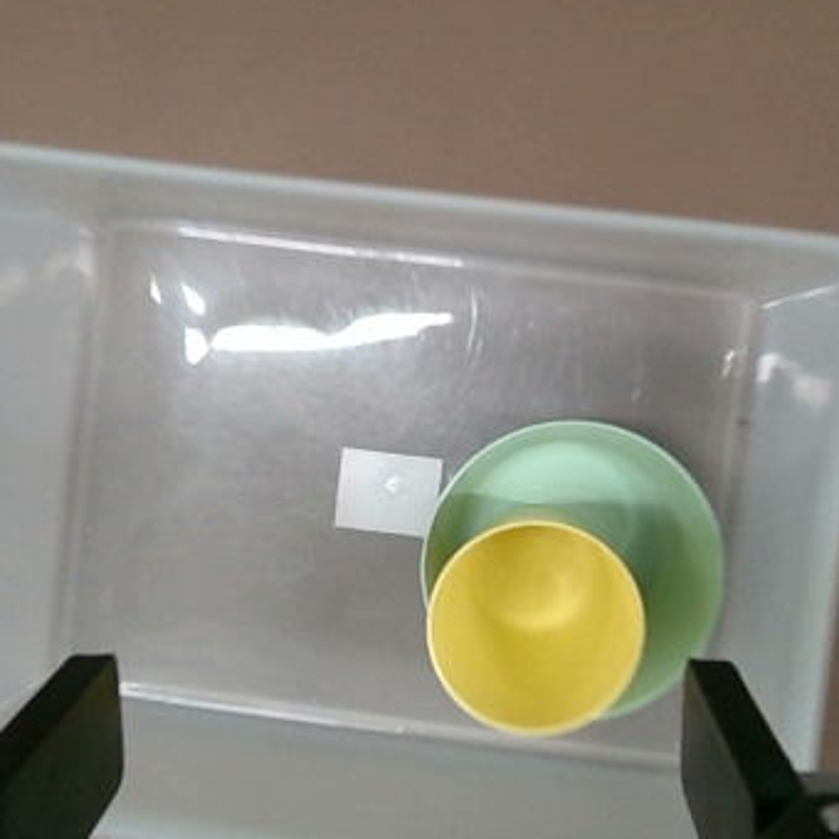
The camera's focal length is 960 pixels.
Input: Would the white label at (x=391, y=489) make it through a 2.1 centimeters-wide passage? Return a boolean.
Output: false
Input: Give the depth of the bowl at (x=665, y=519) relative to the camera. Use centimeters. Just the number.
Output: 40.5
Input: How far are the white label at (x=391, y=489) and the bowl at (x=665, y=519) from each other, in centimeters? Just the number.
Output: 12.0
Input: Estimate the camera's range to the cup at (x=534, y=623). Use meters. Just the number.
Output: 0.374
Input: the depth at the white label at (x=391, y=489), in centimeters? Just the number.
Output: 42.8
